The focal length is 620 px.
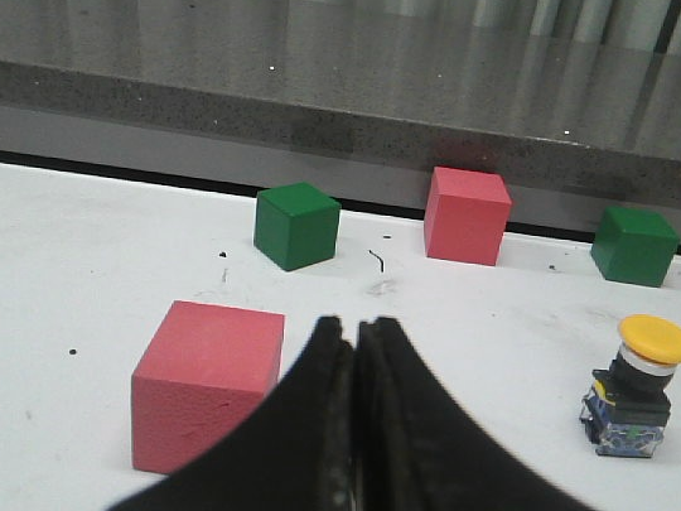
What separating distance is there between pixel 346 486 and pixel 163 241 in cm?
45.0

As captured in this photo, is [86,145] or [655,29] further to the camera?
[655,29]

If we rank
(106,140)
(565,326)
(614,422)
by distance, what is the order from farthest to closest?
(106,140), (565,326), (614,422)

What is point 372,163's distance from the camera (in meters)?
0.563

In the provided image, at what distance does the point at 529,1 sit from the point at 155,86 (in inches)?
31.51

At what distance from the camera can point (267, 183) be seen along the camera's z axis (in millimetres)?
585

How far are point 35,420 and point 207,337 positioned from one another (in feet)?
0.341

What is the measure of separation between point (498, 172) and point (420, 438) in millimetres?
506

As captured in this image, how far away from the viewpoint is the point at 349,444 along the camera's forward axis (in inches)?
3.81

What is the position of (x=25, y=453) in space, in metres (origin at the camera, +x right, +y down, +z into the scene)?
(-0.151, 0.095, 0.311)

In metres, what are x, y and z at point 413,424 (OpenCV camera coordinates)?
(0.009, 0.022, 0.081)

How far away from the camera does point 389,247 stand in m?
0.530

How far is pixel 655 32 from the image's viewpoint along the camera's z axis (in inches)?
42.03

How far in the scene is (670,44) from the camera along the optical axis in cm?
107.7

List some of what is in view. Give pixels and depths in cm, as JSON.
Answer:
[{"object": "white bench", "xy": [62, 250], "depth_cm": 46.8}, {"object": "green cube", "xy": [296, 227], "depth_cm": 46.2}, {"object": "button", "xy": [640, 382], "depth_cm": 33.5}, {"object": "pink cube", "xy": [206, 381], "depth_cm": 27.8}]

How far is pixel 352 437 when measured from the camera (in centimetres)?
10.5

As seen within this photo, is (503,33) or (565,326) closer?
(565,326)

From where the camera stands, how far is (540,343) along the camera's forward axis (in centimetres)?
43.7
